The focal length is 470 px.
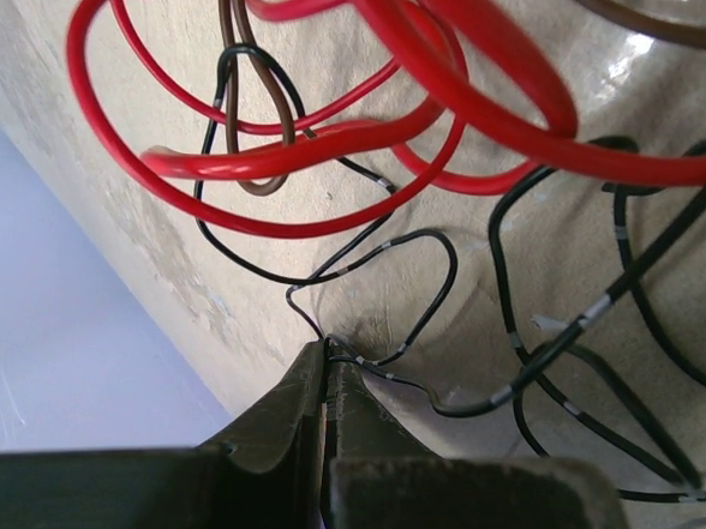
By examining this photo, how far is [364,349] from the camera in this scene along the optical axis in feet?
0.462

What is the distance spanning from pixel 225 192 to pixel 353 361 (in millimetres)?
72

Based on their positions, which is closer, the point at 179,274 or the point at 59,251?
the point at 179,274

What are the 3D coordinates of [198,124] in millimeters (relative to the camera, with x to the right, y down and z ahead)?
(-48, -44, 146)

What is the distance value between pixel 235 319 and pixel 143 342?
0.264m

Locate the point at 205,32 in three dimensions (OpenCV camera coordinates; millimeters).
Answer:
(-37, -58, 118)

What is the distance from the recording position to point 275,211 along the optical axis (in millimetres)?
138

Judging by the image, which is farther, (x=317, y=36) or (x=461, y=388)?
(x=461, y=388)

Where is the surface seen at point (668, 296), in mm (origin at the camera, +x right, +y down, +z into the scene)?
(44, 5, 65)

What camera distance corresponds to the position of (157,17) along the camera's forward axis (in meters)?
0.131

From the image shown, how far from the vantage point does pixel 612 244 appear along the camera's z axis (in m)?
0.067

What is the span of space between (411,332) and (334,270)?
0.093ft

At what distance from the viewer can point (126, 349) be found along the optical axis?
1.406 ft

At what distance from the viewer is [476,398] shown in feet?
0.364

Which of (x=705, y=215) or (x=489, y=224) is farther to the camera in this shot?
(x=489, y=224)

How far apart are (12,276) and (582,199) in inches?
20.95

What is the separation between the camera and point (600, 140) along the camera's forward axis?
0.198 feet

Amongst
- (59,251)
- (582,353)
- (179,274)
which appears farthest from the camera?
(59,251)

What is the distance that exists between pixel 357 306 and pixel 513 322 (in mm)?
51

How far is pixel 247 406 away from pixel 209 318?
7.2 cm

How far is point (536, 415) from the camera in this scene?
9.8 centimetres

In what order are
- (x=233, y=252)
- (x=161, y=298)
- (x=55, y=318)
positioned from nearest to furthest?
(x=233, y=252)
(x=161, y=298)
(x=55, y=318)

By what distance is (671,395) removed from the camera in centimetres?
7.2
